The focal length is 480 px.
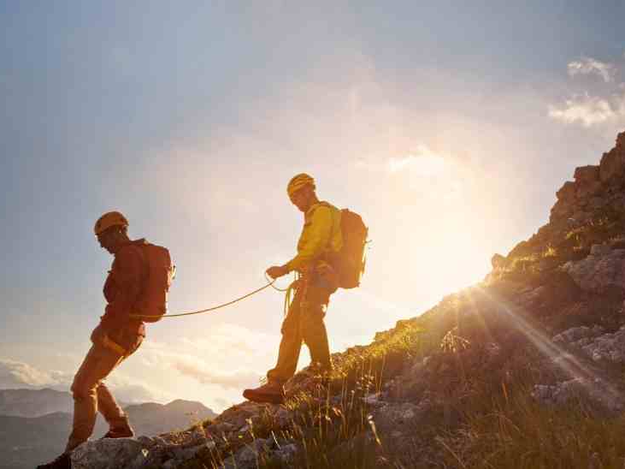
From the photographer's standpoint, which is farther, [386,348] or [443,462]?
[386,348]

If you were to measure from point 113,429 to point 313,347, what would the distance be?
2.97m

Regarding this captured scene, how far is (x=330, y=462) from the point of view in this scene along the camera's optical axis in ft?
10.8

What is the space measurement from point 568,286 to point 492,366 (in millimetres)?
3354

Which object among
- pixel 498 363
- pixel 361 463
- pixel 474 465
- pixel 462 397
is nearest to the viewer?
pixel 474 465

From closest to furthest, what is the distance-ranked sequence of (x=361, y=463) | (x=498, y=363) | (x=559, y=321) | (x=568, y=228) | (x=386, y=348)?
(x=361, y=463), (x=498, y=363), (x=559, y=321), (x=386, y=348), (x=568, y=228)

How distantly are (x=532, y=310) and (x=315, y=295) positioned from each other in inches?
140

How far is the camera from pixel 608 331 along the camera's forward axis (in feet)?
18.2

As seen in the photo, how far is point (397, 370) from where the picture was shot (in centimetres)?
651

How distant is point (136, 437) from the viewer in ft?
18.7

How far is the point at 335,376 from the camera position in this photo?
6.32 meters

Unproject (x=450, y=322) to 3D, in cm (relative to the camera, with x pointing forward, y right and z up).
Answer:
(755, 222, -141)

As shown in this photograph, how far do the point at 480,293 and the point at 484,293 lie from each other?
0.23ft

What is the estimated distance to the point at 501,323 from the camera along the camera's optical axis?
21.1 feet

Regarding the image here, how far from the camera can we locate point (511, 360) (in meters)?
5.09

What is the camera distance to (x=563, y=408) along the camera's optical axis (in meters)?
3.46

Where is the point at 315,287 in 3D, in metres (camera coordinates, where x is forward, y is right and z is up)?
(6.32, 0.04, -0.71)

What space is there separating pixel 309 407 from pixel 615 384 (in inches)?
105

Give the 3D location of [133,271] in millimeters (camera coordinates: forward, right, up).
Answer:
(6835, -2495, -522)

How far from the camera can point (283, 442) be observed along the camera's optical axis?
4578 millimetres

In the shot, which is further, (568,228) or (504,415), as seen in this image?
(568,228)

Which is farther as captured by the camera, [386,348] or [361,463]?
[386,348]

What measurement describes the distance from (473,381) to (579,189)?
32.5 m
